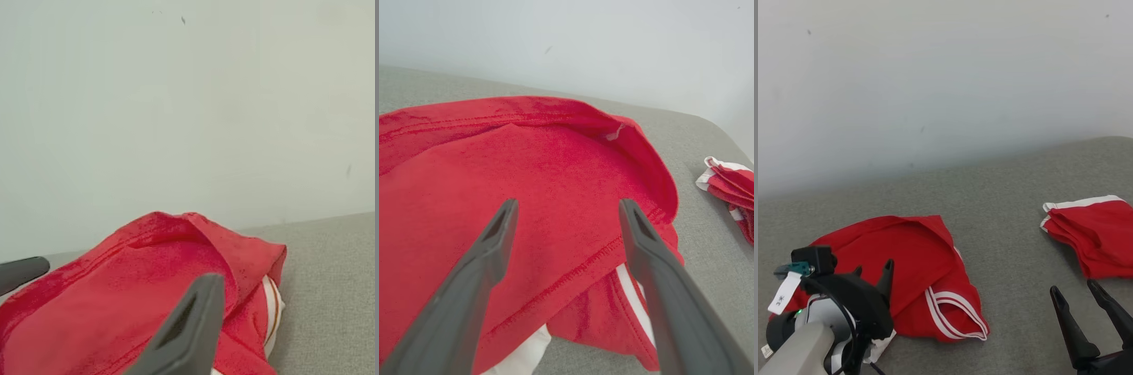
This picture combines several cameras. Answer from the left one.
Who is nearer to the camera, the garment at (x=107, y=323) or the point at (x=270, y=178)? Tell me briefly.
the garment at (x=107, y=323)
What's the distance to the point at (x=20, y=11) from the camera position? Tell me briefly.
Depth: 72.5cm.
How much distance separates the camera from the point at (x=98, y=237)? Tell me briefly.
Close to 83.9cm.
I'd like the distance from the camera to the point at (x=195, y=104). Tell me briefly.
Depth: 67.9cm.
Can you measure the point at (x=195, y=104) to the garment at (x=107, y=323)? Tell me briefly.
Approximately 40.3cm.
